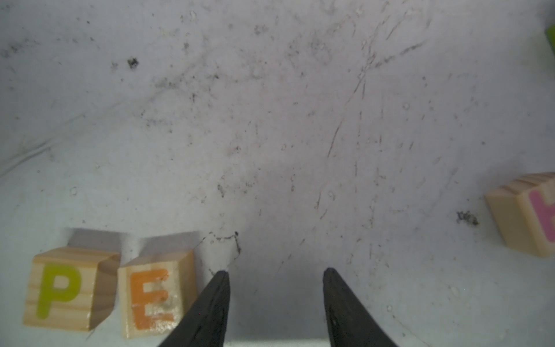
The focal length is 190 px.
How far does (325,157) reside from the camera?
0.108 metres

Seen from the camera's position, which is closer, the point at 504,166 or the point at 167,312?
the point at 167,312

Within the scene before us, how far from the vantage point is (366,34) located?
0.371ft

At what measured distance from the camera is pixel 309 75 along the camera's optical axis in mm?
111

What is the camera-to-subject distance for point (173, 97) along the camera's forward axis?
0.109 m

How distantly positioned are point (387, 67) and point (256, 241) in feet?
0.388

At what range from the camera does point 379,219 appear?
0.107 m

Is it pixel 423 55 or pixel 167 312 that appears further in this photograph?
pixel 423 55

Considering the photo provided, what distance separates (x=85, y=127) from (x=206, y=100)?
6.8 centimetres

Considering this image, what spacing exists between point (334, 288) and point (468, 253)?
8.6cm

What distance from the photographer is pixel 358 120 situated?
11.0 cm

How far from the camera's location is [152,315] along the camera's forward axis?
0.088m

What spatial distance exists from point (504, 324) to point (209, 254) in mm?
162

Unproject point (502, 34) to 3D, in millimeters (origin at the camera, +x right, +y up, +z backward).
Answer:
(135, 75, -114)

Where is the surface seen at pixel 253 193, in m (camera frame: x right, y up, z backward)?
(-0.011, -0.012, -0.107)

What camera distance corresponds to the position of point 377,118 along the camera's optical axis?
110 mm

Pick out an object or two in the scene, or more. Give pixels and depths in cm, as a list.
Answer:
- pale-wood green-P cube [60, 288]: 8.8 cm
